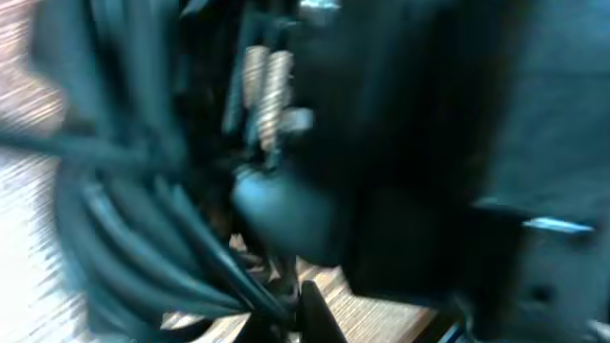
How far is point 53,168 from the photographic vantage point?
0.184m

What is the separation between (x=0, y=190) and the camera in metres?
0.173

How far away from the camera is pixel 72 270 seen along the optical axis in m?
0.185

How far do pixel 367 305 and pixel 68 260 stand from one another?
207mm

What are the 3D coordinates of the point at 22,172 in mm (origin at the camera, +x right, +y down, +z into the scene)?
(-153, 0, 178)

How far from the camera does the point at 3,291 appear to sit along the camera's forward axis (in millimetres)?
173

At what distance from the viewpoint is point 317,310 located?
0.238 feet

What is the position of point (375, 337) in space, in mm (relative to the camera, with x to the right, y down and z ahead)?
(56, 132, 268)

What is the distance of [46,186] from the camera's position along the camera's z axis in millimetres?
182

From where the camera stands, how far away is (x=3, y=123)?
0.575 feet

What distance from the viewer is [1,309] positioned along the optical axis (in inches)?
6.77

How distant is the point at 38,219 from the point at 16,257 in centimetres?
2.2

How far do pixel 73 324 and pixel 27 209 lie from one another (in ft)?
0.226

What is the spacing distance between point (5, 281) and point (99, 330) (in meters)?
0.055

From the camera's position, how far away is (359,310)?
26.3 cm

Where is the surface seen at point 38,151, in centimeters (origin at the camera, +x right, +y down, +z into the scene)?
(-14.6, -1.1, 18.1)

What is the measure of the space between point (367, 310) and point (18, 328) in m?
0.224
